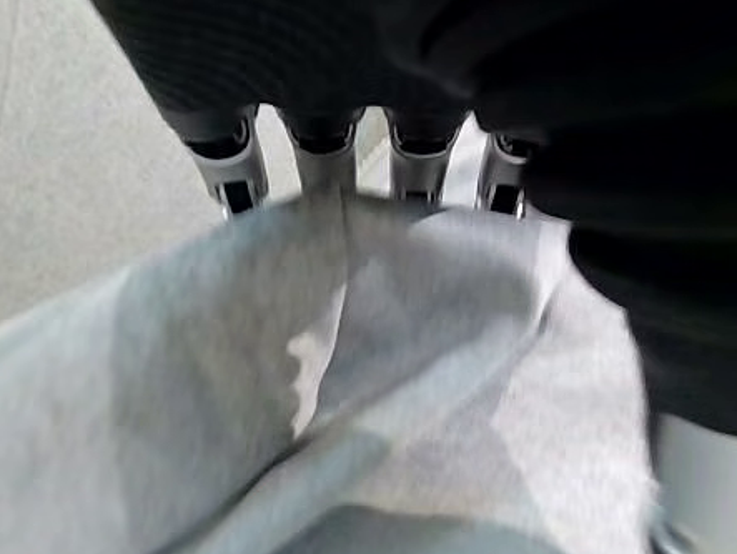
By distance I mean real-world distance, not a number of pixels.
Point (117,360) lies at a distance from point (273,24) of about nine centimetres.
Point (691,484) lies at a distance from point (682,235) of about five centimetres.
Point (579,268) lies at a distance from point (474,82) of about three centimetres.
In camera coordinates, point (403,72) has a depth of eight centimetres.
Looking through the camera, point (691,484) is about eight centimetres away.
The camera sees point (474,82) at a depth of six centimetres.
